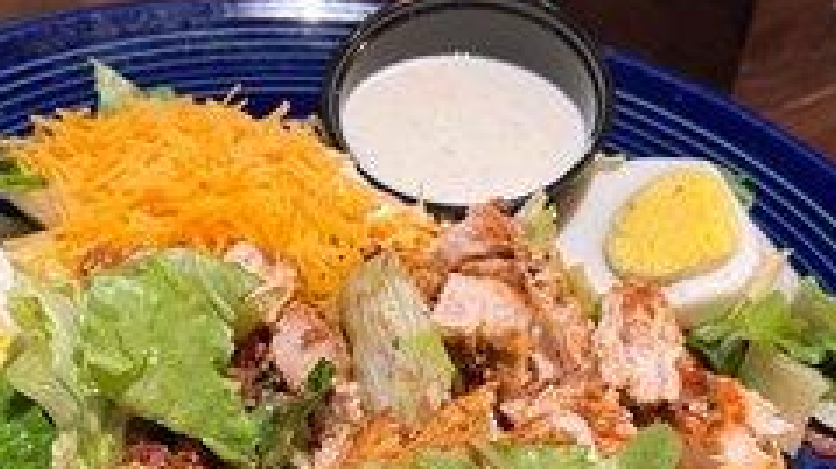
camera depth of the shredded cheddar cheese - 20in.
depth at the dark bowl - 23in.
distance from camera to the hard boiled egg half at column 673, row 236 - 20in.
